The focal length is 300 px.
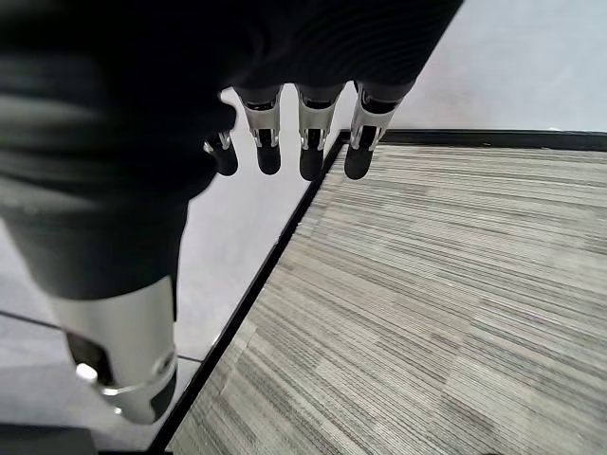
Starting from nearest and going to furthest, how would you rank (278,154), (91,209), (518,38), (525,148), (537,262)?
(91,209)
(278,154)
(518,38)
(537,262)
(525,148)

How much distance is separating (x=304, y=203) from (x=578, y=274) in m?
0.664

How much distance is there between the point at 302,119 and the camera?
0.520 ft

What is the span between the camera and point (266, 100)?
132 mm

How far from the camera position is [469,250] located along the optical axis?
0.667 m

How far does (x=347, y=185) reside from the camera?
947 millimetres

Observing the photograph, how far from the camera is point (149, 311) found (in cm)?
7.2

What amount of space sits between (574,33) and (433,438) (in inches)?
28.76

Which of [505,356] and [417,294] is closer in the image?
[505,356]

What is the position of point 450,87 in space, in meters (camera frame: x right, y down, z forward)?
(0.368, -0.353, 0.677)

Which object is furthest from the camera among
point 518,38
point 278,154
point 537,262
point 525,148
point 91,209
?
point 525,148

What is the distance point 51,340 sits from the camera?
0.576 meters

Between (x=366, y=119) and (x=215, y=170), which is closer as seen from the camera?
(x=215, y=170)

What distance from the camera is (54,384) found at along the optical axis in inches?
23.60

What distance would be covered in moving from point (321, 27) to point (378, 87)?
0.122 feet

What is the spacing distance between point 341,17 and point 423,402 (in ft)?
2.211

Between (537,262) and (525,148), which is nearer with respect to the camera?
(537,262)

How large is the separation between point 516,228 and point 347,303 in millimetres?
405

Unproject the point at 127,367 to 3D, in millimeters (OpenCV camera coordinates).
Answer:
(-39, 31, 73)

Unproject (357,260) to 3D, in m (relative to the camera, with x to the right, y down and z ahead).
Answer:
(0.186, 0.048, 0.804)

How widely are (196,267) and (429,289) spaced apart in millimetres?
557

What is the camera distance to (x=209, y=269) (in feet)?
2.554

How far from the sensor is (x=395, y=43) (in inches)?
2.73
